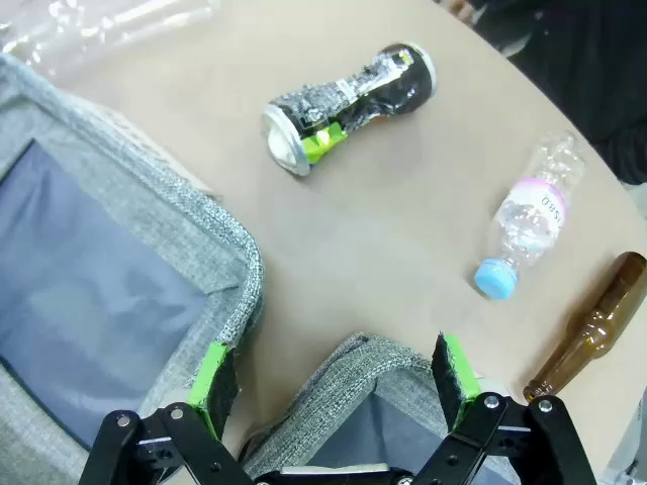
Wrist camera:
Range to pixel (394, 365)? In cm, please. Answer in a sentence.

Pixel (394, 365) sits 17.5cm from the camera.

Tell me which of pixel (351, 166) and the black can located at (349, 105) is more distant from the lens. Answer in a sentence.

Of the pair pixel (351, 166) and the black can located at (349, 105), the one farther out is pixel (351, 166).

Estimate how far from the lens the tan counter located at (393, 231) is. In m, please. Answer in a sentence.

The range from the camera to the tan counter located at (393, 231) is 0.277m.

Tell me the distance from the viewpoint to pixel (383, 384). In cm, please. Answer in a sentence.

Measured from the camera, pixel (383, 384) is 24.6cm away.

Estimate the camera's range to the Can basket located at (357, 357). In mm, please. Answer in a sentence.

Relative to the camera, the Can basket located at (357, 357) sits at a depth of 187mm.

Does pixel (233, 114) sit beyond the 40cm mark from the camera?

no

